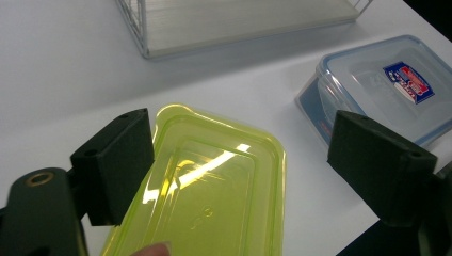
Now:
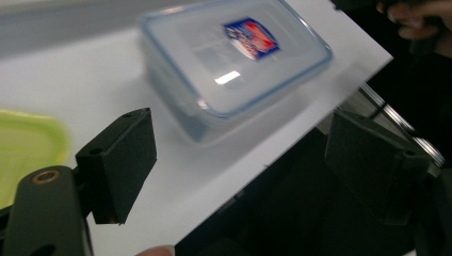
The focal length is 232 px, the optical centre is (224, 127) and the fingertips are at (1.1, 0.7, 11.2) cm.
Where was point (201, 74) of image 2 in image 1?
[375, 111]
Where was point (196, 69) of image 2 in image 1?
[371, 106]
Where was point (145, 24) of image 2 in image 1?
[325, 62]
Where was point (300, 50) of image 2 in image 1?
[449, 96]
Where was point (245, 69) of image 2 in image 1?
[408, 109]
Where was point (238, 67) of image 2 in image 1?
[402, 107]
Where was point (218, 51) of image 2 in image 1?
[384, 92]
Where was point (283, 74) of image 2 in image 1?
[439, 116]
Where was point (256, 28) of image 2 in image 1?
[411, 73]
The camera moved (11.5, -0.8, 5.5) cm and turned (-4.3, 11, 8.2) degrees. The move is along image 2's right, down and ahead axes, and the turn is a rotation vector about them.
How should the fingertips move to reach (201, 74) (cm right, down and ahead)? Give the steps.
Match in image 1: (375, 111)
Lens distortion: small
With the camera's turn undone = (375, 111) rotated by (4.3, -11, -8.2) degrees = (315, 79)
Shift in x = 315 − 201 = 114 px
Pixels from centre = 315 − 224 = 91 px
Depth = (focal length × move right − pixels from centre × move ahead) ÷ shift = (232 × 11.5 − 91 × 5.5) ÷ 114 = (2668 − 500.5) ÷ 114 = 2167.5 ÷ 114 = 19.0 cm
Right of the camera = (x − centre x) × depth ÷ focal length = (201 − 224) × 19.0 ÷ 232 = -1.9 cm
Down from the camera = (y − centre y) × depth ÷ focal length = (74 − 127) × 19.0 ÷ 232 = -4.3 cm
Offset = (right, down, depth) − fingertips = (-1.9, -4.3, 19.0) − (1.1, 0.7, 11.2) = (-3.0, -5.0, 7.8) cm
Between the fingers? no
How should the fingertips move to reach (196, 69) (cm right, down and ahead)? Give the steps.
Match in image 1: (371, 106)
Lens distortion: small
With the camera's turn undone = (371, 106) rotated by (4.3, -11, -8.2) degrees = (311, 75)
Shift in x = 311 − 196 = 115 px
Pixels from centre = 311 − 224 = 87 px
Depth = (focal length × move right − pixels from centre × move ahead) ÷ shift = (232 × 11.5 − 87 × 5.5) ÷ 115 = (2668 − 478.5) ÷ 115 = 2189.5 ÷ 115 = 19.0 cm
Right of the camera = (x − centre x) × depth ÷ focal length = (196 − 224) × 19.0 ÷ 232 = -2.3 cm
Down from the camera = (y − centre y) × depth ÷ focal length = (69 − 127) × 19.0 ÷ 232 = -4.8 cm
Offset = (right, down, depth) − fingertips = (-2.3, -4.8, 19.0) − (1.1, 0.7, 11.2) = (-3.4, -5.5, 7.8) cm
Between the fingers? no
